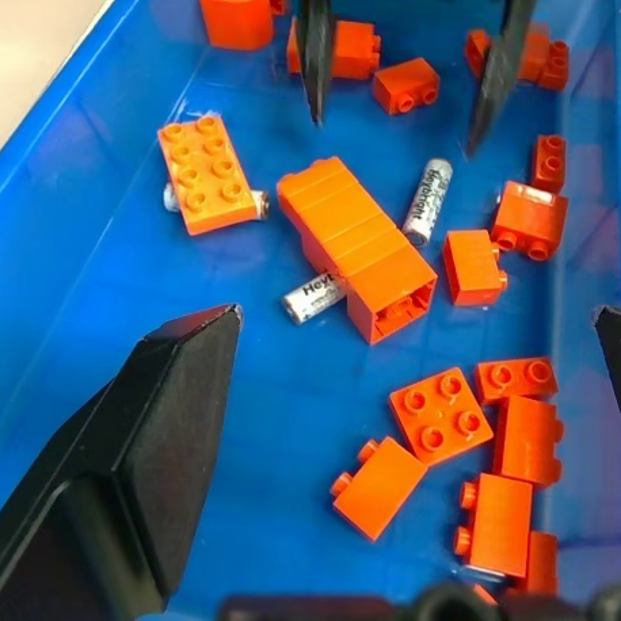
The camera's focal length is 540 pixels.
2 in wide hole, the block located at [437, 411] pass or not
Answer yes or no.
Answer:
yes
